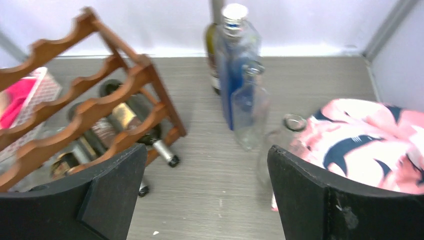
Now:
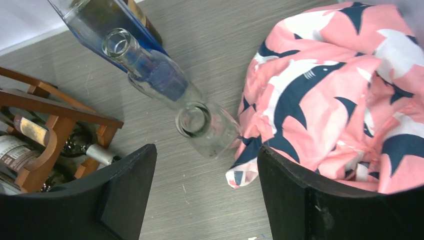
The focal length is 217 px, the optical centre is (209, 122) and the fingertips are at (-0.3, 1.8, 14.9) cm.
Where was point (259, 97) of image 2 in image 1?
[313, 143]
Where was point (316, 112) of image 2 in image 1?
[357, 166]
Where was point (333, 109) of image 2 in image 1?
[371, 167]
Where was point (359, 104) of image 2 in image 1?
[393, 172]
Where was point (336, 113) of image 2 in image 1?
[373, 171]
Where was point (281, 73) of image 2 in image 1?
[332, 131]
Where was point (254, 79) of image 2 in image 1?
[309, 131]
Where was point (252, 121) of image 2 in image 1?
[306, 156]
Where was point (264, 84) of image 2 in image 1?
[318, 136]
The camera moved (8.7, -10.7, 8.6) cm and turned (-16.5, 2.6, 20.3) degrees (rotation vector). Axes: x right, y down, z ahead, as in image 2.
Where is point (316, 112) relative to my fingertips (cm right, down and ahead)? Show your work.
Match in image 1: (357, 166)
Lens distortion: small
With the camera's turn undone = (357, 166) rotated by (16.5, -2.6, -20.3) degrees = (341, 52)
Disparity in y = 52 - 112 = -60 px
Pixels from centre = 52 - 122 = -70 px
Depth = (focal length * move down - pixels from centre * move ahead) / disparity = (217 * (-10.7) - (-70) * 8.6) / (-60) = (-2321.9 - (-602)) / (-60) = -1719.9 / (-60) = 28.7 cm
Right of the camera ~ 14.3 cm
Down from the camera ~ -1.4 cm
Offset = (right, down, depth) - fingertips = (14.3, -1.4, 28.7) - (-0.3, 1.8, 14.9) = (14.6, -3.2, 13.8) cm
Would the fingertips close on that exact spot? no
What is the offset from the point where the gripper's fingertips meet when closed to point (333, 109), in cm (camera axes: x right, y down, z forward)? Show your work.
Match in image 1: (371, 167)
Lens distortion: small
With the camera's turn undone = (371, 167) rotated by (16.5, -2.6, -20.3) degrees = (354, 48)
Disparity in y = 48 - 109 = -61 px
Pixels from centre = 48 - 122 = -74 px
Depth = (focal length * move down - pixels from centre * move ahead) / disparity = (217 * (-10.7) - (-74) * 8.6) / (-61) = (-2321.9 - (-636.4)) / (-61) = -1685.5 / (-61) = 27.6 cm
Right of the camera ~ 16.0 cm
Down from the camera ~ -1.7 cm
Offset = (right, down, depth) - fingertips = (16.0, -1.7, 27.6) - (-0.3, 1.8, 14.9) = (16.3, -3.5, 12.7) cm
Would the fingertips close on that exact spot? no
